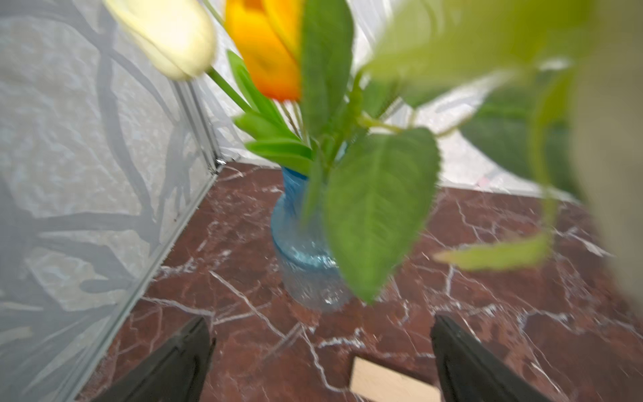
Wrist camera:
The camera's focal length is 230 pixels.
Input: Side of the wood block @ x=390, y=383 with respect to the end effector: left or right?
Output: Compared with the jaws, the wood block @ x=390, y=383 is off to the right.
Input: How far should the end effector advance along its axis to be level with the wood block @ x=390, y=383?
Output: The fingertips would come level with the wood block @ x=390, y=383 after a forward move of 0.069 meters.
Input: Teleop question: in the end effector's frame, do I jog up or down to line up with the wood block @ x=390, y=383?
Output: To aim directly at the wood block @ x=390, y=383, the end effector must shift, in its own frame, down.
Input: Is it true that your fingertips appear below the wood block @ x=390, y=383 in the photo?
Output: No.
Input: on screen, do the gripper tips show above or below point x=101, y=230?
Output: In the 2D image, the gripper tips are below point x=101, y=230.
